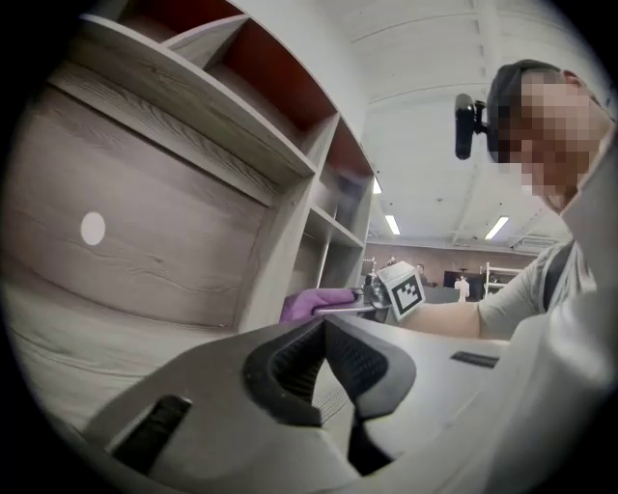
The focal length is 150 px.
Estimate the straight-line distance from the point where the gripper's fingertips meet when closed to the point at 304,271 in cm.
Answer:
34.0

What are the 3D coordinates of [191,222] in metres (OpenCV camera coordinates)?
(-0.216, -0.035, 0.205)

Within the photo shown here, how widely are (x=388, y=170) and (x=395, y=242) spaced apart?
311.8 cm

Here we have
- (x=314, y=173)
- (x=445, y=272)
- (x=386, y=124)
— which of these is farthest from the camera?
(x=445, y=272)

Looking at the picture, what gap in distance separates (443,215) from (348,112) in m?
3.928

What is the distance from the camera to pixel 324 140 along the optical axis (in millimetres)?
283

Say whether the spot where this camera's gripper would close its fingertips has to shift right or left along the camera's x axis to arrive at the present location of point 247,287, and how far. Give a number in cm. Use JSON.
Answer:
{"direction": "left", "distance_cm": 15.1}

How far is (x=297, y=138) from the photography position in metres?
0.360

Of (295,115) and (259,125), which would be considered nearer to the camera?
(259,125)

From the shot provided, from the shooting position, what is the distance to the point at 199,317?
21.3 centimetres

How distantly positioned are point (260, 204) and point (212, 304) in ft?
0.759

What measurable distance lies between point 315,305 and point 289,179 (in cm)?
24.8

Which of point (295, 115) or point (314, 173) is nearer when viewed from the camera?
point (314, 173)

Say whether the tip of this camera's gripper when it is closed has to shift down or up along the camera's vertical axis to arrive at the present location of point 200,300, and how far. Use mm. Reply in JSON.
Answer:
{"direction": "down", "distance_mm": 55}

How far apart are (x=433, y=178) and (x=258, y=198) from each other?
3.227 m

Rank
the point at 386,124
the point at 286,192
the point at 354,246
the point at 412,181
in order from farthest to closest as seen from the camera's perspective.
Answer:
the point at 412,181, the point at 386,124, the point at 354,246, the point at 286,192

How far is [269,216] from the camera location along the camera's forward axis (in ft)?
1.031

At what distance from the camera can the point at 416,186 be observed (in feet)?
8.408

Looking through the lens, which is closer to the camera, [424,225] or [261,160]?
[261,160]

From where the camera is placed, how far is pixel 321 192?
455 mm

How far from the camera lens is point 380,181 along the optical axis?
9.148 feet

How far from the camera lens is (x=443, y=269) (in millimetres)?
3596

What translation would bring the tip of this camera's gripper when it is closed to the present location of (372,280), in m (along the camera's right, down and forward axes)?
(0.100, 0.020, 0.156)

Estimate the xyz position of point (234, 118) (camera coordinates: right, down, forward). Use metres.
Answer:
(-0.114, -0.174, 0.148)

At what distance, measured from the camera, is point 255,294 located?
0.252 metres

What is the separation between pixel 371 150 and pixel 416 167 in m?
0.917

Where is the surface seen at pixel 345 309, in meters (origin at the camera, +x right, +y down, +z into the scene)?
(0.048, 0.111, 0.227)
